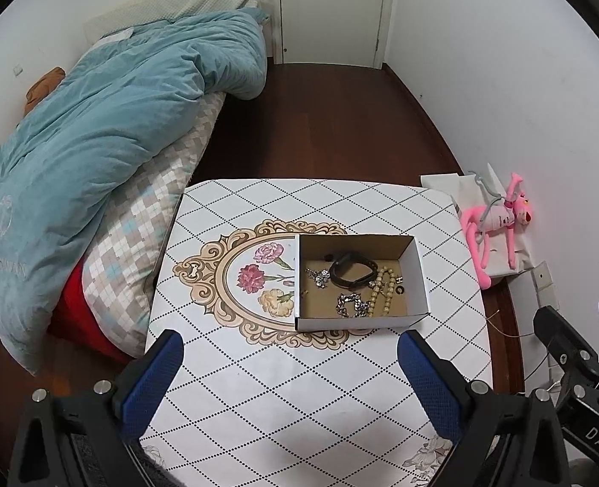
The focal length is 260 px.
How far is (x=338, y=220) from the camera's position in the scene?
1.522ft

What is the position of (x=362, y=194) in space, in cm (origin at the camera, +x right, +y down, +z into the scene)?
(12.4, -9.5, 49.7)

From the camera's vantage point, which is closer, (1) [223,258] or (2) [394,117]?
(1) [223,258]

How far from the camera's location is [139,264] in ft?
1.326

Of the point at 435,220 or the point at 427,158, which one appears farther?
the point at 427,158

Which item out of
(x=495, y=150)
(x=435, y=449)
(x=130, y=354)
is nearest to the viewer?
(x=435, y=449)

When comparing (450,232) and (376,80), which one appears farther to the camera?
(376,80)

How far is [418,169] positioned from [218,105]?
0.987 meters

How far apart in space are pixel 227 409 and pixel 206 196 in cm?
38.3

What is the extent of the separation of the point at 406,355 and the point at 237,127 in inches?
57.85

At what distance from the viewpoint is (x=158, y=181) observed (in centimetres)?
48.6

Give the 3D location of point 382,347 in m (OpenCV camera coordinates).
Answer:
(0.123, 0.152, 0.350)

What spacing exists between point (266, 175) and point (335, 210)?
746mm

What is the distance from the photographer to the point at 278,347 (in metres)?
0.350

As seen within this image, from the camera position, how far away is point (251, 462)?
0.849ft

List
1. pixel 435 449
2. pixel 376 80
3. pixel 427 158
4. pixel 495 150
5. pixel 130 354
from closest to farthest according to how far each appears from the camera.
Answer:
pixel 435 449, pixel 130 354, pixel 495 150, pixel 427 158, pixel 376 80

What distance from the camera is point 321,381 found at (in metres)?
0.325

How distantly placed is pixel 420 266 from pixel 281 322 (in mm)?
215

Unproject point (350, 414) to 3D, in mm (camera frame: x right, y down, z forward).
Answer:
(74, 233, 300)

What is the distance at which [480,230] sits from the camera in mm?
747

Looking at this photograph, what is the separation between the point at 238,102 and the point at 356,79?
96.3cm

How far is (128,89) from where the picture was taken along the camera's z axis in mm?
438

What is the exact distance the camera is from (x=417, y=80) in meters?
1.370
